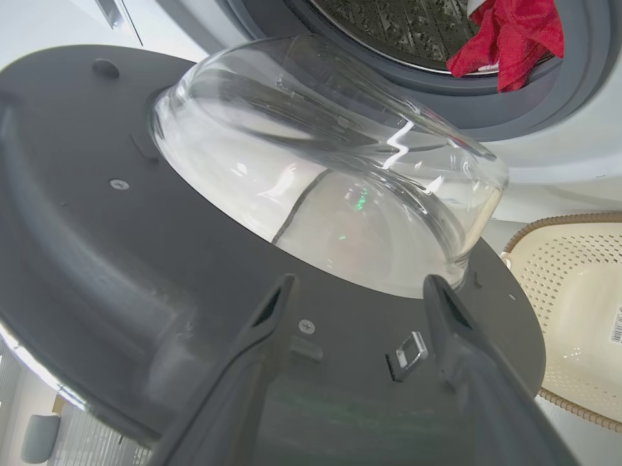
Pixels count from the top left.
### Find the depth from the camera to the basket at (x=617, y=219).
33.1 cm

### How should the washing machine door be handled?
Swing it gently on its hinge and avoid striking the glass bowl.

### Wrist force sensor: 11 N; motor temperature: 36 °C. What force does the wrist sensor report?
The wrist sensor reports a force of 11 N.

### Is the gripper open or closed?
The gripper is open.

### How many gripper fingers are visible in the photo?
Two fingers

